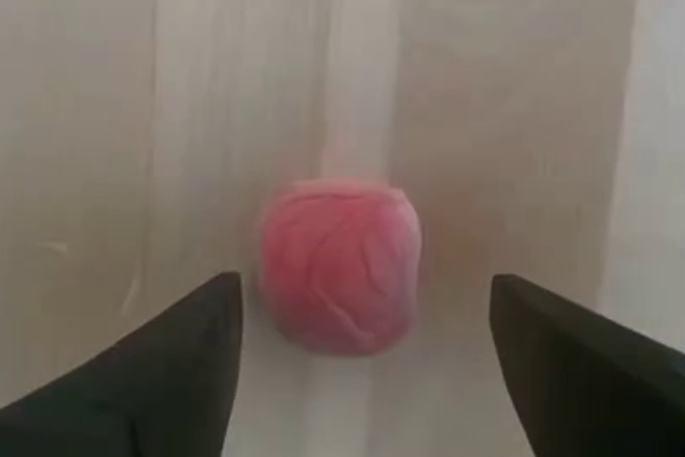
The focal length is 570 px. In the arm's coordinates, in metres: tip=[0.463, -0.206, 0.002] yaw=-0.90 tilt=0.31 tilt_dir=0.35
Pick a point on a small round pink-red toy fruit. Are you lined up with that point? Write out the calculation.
Small round pink-red toy fruit: at (340, 266)
Going straight down, the gripper lands at: (356, 304)
Gap right in the picture ≈ -0.004 m
Gap up in the picture ≈ 0.008 m
Picture right, in the arm's axes = (cos(yaw), sin(yaw)) = (cos(-0.90), sin(-0.90)) = (0.622, -0.783)
Picture up, in the arm's axes = (-sin(yaw), cos(yaw)) = (0.783, 0.622)
Move = gap right × picture right + gap up × picture up = -0.004 × (0.622, -0.783) + 0.008 × (0.783, 0.622) = (0.004, 0.008) m
Goal = tip + move = (0.463, -0.206) + (0.004, 0.008) = (0.467, -0.198) m
Length of the move = √(0.004² + 0.008²) = 0.009 m
Lined up (within 0.02 m)? 0.009 < 0.02, so yes
